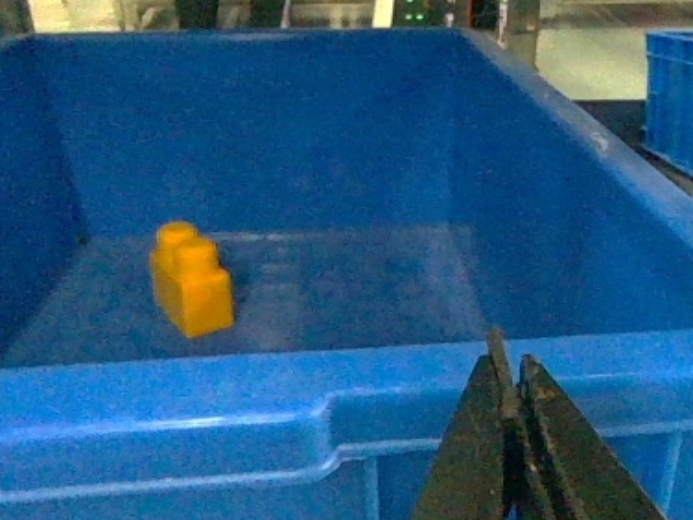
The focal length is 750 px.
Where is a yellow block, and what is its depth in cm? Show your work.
Pixel: (192, 284)
Edges: (182, 222), (198, 336)
Apparent size = √((198 - 182)² + (336 - 222)²) = 115 px
Real size ≈ 7.4 cm
Depth = focal length · real size / apparent size = 750 · 7.4 / 115 = 48.3 cm
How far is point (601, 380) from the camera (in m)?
0.152
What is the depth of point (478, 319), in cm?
50.8
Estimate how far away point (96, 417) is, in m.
0.135
